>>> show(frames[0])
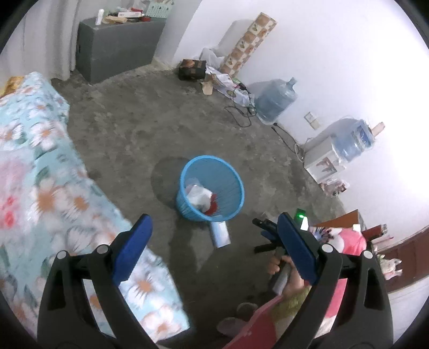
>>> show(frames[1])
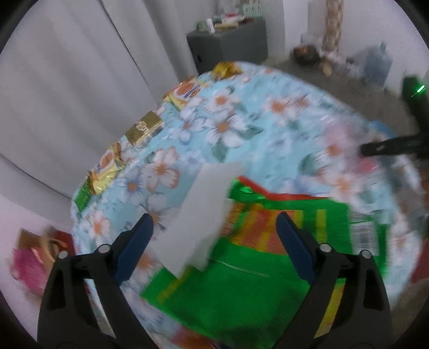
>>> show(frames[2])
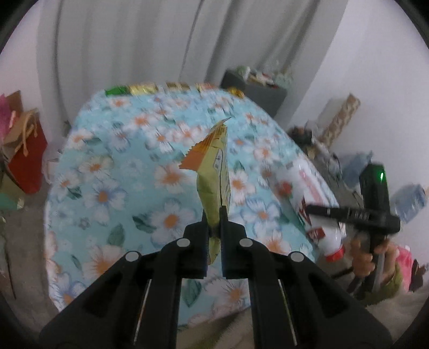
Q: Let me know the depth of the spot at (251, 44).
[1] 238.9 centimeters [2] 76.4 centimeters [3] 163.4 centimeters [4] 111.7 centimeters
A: 4
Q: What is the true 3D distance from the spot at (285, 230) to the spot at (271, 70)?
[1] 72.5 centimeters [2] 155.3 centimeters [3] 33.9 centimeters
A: 2
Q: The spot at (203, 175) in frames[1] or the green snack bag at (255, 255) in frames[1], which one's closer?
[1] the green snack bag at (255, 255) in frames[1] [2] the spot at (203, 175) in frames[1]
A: 1
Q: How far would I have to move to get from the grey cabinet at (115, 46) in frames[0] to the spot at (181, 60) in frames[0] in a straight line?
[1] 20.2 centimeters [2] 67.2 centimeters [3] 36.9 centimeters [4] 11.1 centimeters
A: 2
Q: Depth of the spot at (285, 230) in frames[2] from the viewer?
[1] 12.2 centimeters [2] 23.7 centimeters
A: 2
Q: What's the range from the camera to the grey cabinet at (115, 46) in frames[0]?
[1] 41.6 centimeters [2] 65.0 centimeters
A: 2
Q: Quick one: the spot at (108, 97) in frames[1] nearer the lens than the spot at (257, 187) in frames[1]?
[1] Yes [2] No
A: 2
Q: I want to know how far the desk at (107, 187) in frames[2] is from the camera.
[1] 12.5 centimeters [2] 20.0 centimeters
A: 2
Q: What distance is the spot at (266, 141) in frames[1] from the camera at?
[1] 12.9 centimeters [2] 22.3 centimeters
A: 2
